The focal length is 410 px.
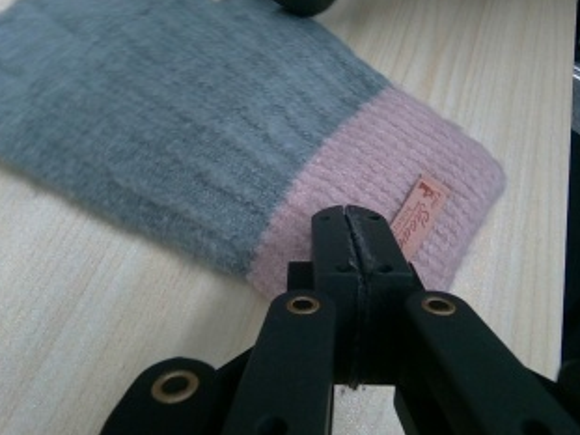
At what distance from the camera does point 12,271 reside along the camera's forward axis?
0.353 feet

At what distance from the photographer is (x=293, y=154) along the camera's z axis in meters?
0.136

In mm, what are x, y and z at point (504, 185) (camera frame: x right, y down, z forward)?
(82, -12, 150)

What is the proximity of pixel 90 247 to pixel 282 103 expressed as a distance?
3.00 inches

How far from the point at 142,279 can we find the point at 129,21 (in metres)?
0.090

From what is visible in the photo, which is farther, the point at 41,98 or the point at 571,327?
the point at 571,327

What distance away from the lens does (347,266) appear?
8.0 cm

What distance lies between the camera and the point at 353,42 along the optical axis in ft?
0.519

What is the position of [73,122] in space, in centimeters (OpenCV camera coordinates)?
(-6.5, -2.9, 12.4)

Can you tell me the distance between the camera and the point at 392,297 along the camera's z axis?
0.076 meters

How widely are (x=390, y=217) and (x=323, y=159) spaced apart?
3.0cm

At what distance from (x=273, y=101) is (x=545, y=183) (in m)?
0.111

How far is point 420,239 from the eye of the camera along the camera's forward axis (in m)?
0.134

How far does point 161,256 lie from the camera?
0.381 ft

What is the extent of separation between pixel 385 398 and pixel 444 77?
12.4 centimetres

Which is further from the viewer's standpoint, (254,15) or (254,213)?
(254,15)

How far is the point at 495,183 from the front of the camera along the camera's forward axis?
14.9cm

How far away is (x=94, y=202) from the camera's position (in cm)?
11.8

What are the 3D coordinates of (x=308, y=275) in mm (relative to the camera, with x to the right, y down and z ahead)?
(4, 13, 88)

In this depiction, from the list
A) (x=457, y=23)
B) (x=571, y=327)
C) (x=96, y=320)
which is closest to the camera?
(x=96, y=320)

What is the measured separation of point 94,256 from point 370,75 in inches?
4.50

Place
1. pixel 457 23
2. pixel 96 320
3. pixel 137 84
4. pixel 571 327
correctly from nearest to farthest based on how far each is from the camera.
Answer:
pixel 96 320, pixel 137 84, pixel 457 23, pixel 571 327

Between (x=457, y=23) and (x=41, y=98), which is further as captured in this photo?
(x=457, y=23)
